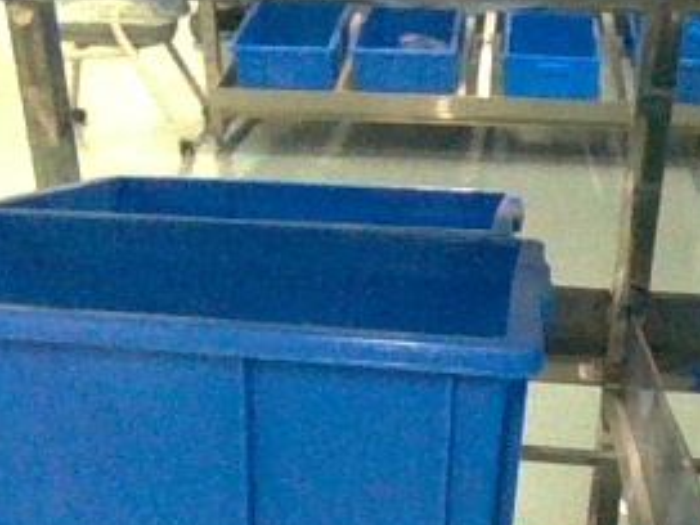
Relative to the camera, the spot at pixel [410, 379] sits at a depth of 47.9 cm.
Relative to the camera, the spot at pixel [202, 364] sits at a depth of 49.7 cm.
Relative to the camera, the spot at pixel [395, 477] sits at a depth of 49.1 cm.
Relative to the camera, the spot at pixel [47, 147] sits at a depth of 116.9 cm.
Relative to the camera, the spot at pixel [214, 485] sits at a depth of 51.0 cm.
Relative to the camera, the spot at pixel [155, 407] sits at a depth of 50.7 cm.
